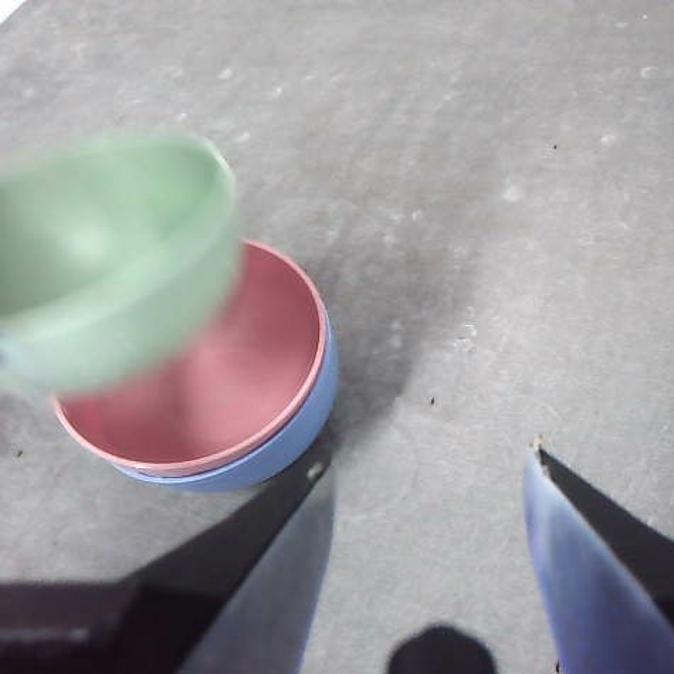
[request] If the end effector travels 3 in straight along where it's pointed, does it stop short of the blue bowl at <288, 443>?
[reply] yes
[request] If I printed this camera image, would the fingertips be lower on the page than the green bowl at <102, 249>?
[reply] Yes.
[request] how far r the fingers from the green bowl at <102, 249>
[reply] The distance separating the green bowl at <102, 249> from the fingertips is 30.5 cm.
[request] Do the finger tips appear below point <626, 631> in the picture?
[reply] No.
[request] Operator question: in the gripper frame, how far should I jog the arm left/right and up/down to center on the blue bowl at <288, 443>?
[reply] The alignment correction needed for the blue bowl at <288, 443> in the gripper frame is 7.6 cm left and 10.5 cm down.
